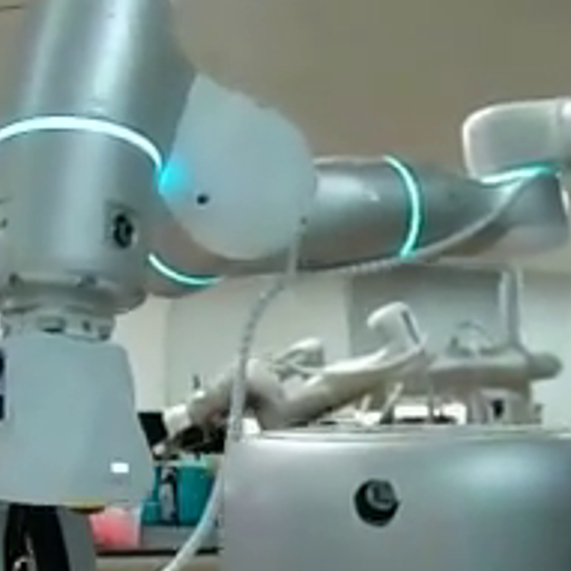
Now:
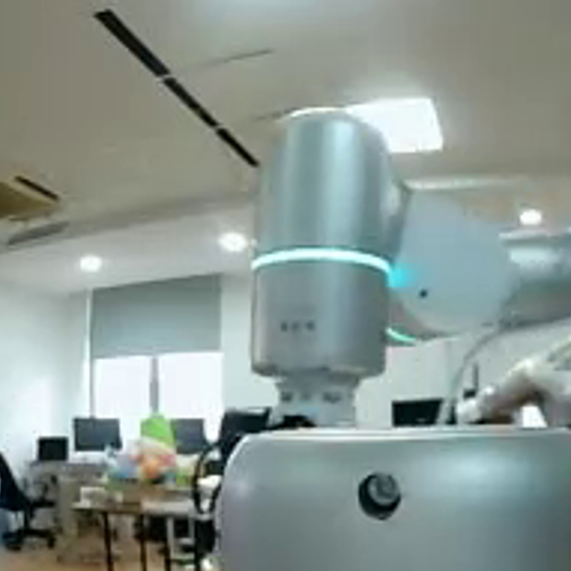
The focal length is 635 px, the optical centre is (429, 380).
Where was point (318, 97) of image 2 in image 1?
hidden
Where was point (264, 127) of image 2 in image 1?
[3, 97]
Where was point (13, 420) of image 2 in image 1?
out of view
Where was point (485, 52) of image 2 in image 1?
[244, 33]
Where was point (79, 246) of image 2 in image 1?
out of view
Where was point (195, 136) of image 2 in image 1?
out of view
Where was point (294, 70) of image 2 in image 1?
hidden
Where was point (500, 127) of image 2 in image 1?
hidden
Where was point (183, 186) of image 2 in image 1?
out of view
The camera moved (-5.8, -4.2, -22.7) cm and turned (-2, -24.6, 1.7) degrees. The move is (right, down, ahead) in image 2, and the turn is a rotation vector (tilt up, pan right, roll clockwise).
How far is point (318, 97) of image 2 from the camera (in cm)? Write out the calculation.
Same point in image 1: hidden, so can't triangulate
Depth by eye ≈ 294.0 cm
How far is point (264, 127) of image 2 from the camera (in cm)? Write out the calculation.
Same point in image 1: (3, 97)
Lens distortion: too large to triangulate
Depth by eye ≈ 319.8 cm
